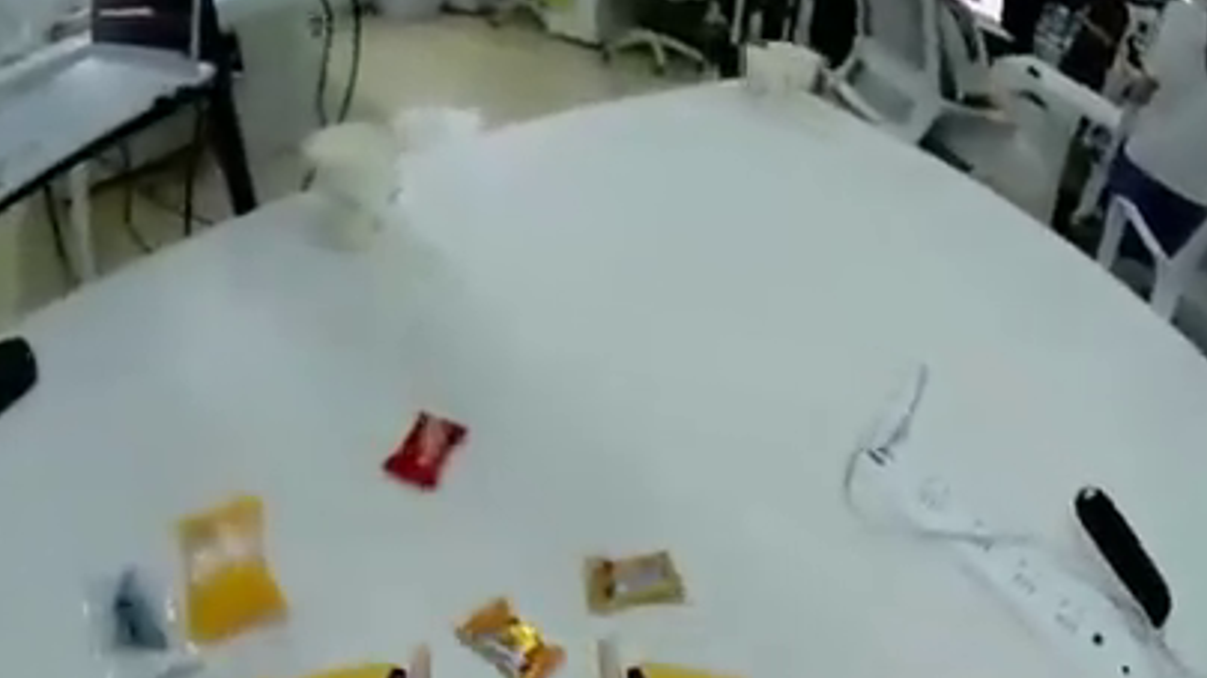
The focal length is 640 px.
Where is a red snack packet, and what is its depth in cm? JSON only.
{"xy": [419, 464], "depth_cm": 32.5}
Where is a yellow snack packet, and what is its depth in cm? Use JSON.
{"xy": [231, 598], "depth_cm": 25.5}
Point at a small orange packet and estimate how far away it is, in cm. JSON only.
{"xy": [497, 634], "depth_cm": 26.0}
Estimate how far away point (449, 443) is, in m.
0.337
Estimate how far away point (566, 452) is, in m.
0.342
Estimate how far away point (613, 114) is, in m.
0.695
